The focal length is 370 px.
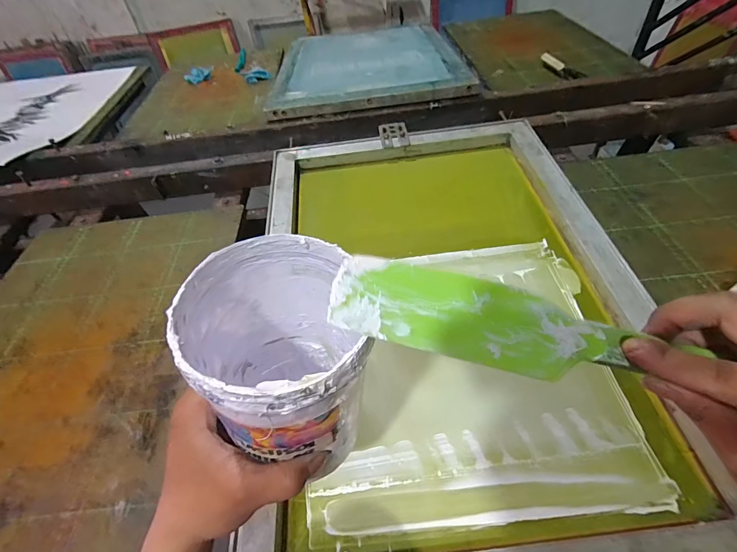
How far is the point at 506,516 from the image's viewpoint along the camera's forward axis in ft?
1.124

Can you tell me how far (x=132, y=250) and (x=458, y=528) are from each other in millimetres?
630

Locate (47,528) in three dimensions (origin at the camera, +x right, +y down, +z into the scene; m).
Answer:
(-0.319, 0.252, 0.372)

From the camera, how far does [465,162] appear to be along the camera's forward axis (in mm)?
653

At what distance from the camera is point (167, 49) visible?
2.266 meters

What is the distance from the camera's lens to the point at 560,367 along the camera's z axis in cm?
17.7

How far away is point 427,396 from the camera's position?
39.9 centimetres

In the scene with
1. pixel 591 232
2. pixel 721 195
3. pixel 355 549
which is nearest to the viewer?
pixel 355 549

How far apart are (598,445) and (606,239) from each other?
264 millimetres

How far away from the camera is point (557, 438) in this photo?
37.5 centimetres

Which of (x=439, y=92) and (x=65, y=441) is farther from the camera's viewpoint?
(x=439, y=92)

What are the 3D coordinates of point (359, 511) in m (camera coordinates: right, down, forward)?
(-0.008, 0.220, 0.349)

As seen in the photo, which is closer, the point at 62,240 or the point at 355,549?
the point at 355,549

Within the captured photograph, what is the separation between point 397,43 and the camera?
1.053 metres

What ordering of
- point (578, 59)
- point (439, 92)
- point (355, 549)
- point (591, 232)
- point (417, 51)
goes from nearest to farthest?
point (355, 549), point (591, 232), point (439, 92), point (417, 51), point (578, 59)

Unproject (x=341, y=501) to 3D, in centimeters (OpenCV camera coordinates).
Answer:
(-2.6, 21.5, 35.6)

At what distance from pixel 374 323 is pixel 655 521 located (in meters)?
0.343

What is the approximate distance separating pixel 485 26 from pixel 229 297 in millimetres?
1396

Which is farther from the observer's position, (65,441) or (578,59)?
(578,59)

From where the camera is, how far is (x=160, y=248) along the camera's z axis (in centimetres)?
63.6

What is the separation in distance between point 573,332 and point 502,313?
0.120 ft

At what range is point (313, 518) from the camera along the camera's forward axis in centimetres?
35.0

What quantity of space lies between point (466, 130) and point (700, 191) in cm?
39.6
